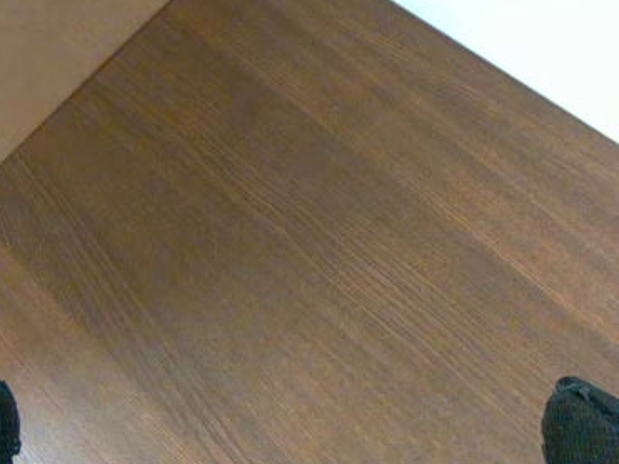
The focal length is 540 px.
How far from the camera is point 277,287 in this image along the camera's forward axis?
462 mm

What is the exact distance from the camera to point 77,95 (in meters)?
0.529

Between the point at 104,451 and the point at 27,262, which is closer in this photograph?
the point at 104,451

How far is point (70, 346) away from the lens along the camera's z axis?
0.461m

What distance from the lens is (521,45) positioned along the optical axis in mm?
466

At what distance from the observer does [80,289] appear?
0.473 metres

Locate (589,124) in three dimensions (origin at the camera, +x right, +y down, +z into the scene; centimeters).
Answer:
(24.8, -9.5, 48.5)

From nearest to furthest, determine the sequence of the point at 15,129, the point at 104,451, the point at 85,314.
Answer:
1. the point at 104,451
2. the point at 85,314
3. the point at 15,129

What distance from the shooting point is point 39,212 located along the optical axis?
49.7 cm

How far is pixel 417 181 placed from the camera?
480 millimetres

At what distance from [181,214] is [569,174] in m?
0.342

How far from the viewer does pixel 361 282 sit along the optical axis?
459mm

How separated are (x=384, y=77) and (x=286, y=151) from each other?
0.118 metres

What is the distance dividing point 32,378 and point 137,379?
9.4 centimetres

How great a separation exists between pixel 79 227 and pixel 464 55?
0.394m

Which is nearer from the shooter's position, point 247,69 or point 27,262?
point 27,262

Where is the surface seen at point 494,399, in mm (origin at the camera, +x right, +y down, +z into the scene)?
(142, 129, 427)

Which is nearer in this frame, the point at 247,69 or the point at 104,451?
the point at 104,451

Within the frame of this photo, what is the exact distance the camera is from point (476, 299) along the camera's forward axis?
449 mm

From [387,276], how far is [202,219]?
17.0cm

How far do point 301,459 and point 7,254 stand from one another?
319mm

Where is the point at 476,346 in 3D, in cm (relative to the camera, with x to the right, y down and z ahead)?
(13.2, 9.1, 43.9)

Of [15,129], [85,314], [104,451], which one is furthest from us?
[15,129]
